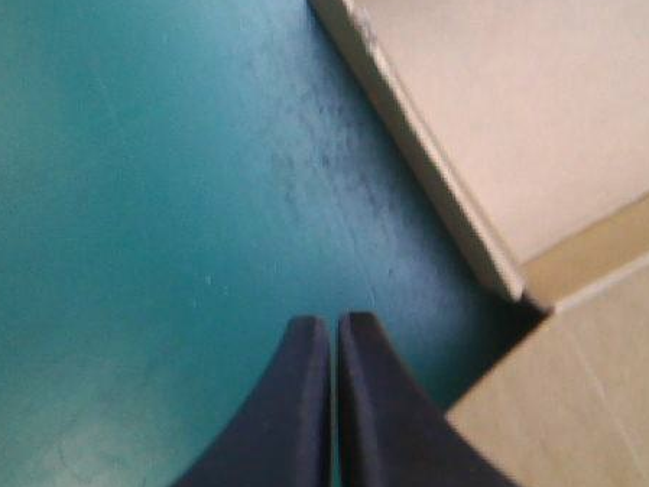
Q: What's the distance to point x=403, y=18 from the camera position, in inches?
A: about 14.5 inches
Q: What's the distance to point x=310, y=197 from the camera position, in inches?
A: about 14.3 inches
Q: What's the distance to point x=315, y=312 from the camera position, in inches?
A: about 14.1 inches
Q: What's the distance to point x=68, y=48 from the camera position, in inches?
A: about 14.8 inches
Q: What's the distance to point x=337, y=145 from the camera position, in inches?
A: about 14.3 inches
